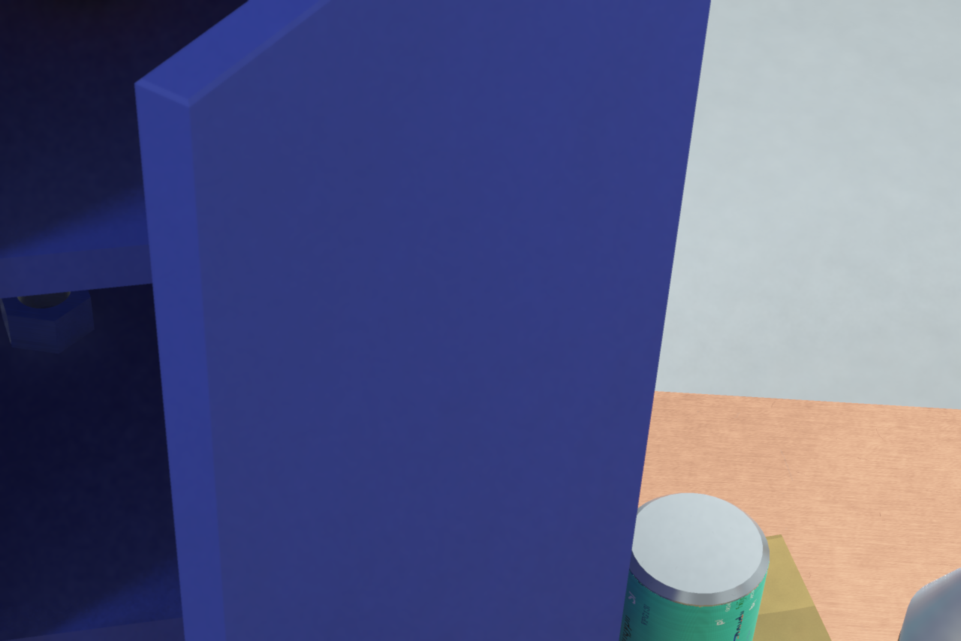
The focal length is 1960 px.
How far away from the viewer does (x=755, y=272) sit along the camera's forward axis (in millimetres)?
2378

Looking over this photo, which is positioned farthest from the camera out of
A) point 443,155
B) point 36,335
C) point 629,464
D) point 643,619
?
point 643,619

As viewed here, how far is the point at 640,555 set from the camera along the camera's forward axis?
961 mm

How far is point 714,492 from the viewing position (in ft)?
3.763

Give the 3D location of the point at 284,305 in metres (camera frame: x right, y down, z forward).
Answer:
(-0.046, -0.004, 0.457)

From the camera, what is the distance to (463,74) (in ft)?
1.608

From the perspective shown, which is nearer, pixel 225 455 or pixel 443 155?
pixel 225 455

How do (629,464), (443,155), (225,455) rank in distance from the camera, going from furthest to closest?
(629,464) > (443,155) > (225,455)

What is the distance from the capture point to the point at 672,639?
964mm

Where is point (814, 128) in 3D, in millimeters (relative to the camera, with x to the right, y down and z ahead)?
(445, -255, 2602)

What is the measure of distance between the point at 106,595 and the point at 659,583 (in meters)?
0.284

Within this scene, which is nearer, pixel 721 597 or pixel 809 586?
pixel 721 597

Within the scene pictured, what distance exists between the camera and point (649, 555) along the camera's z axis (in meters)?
0.962

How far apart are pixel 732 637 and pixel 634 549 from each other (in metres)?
0.067

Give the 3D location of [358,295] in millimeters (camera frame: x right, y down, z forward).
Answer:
(-30, -6, 488)

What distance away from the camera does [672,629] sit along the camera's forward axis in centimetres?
96.0

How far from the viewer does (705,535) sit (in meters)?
0.973

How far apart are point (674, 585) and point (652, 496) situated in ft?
0.643

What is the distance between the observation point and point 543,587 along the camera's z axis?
717mm

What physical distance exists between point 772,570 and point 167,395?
2.309 feet

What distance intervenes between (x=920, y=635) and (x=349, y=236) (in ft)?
1.718

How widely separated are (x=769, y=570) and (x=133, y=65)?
0.527 metres
